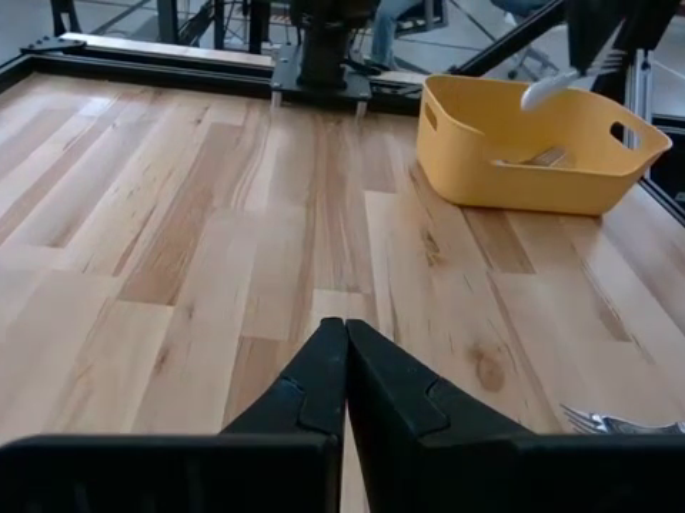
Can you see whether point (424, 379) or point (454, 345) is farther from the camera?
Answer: point (454, 345)
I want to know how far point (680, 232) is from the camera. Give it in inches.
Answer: about 18.2in
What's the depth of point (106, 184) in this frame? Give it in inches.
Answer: about 15.1in
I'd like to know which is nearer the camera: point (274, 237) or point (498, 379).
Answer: point (498, 379)
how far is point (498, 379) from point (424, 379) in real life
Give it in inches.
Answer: about 9.1in
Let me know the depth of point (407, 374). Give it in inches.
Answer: about 3.0in
